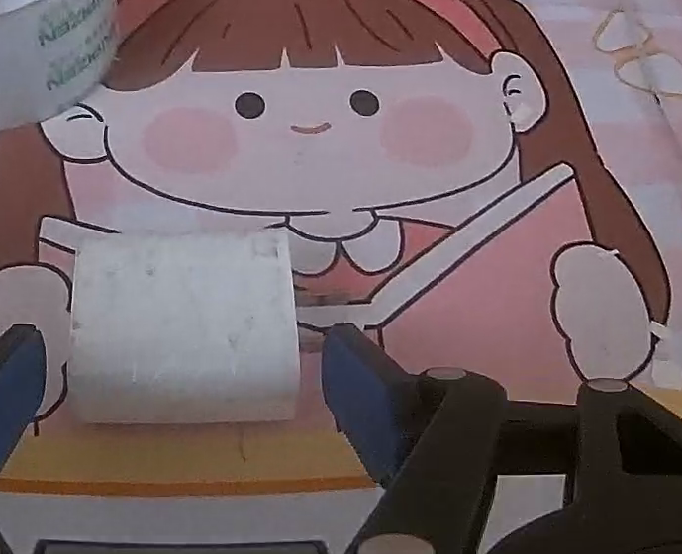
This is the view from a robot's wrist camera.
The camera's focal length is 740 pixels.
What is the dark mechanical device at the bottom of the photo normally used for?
Gripping and holding objects
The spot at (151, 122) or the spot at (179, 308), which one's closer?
It looks like the spot at (179, 308) is nearer.
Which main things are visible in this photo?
A gripper, a white block-like object, part of a white rounded object with green lettering, and a cartoon-printed surface
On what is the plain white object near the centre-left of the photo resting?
A surface printed with a cartoon girl
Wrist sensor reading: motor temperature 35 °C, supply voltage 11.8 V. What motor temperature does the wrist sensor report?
35 °C
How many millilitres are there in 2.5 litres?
2,500 millilitres
